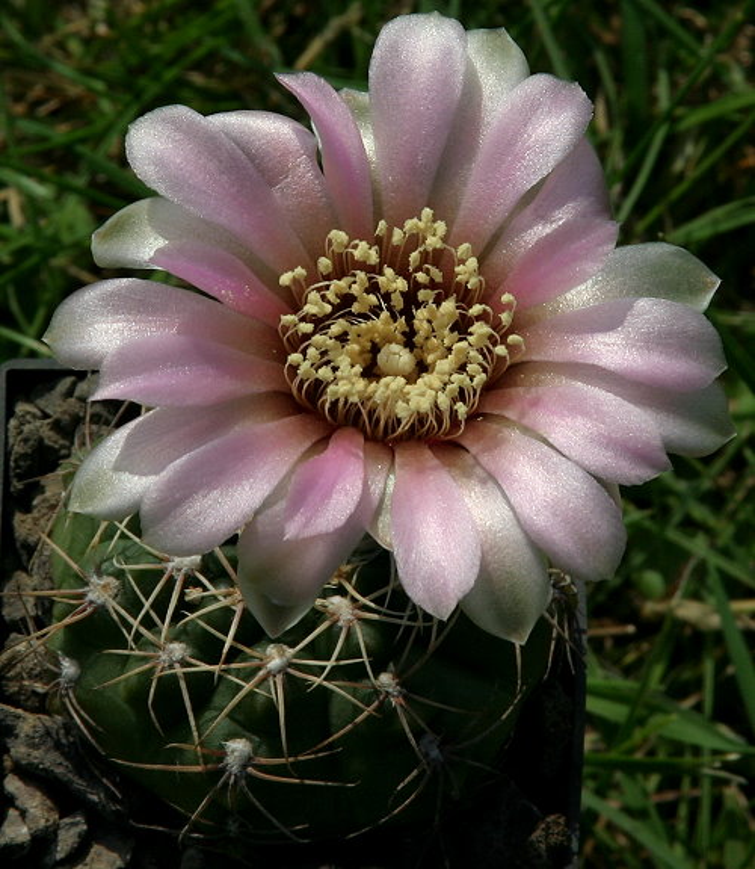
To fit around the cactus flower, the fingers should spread 6.3 centimetres.
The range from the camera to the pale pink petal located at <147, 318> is 18.1 centimetres.
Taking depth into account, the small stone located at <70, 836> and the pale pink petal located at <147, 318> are 6.2 centimetres apart.
